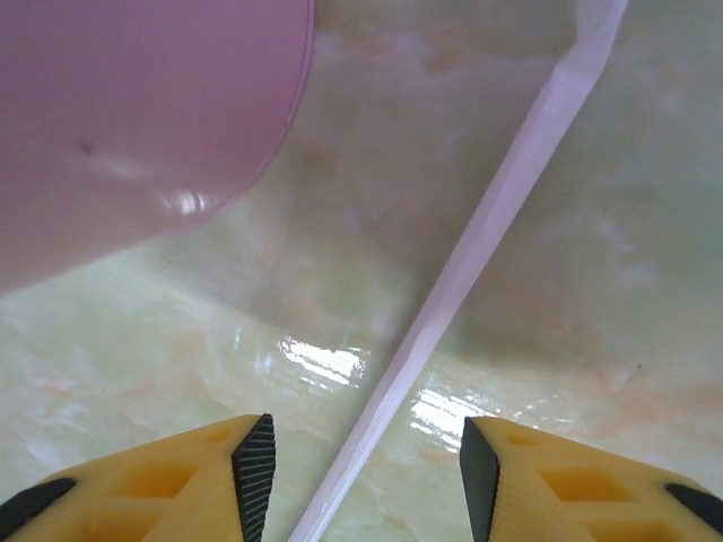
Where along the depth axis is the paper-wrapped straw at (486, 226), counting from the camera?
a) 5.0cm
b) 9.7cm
b

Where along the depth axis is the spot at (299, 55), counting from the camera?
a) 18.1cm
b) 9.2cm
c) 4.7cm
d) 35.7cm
b

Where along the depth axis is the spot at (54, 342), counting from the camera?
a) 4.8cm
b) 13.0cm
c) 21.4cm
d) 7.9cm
b

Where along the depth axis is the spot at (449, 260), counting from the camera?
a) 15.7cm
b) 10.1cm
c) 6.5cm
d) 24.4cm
b

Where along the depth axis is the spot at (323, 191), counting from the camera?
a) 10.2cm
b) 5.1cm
a

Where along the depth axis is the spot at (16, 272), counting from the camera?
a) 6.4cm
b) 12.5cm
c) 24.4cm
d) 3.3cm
b

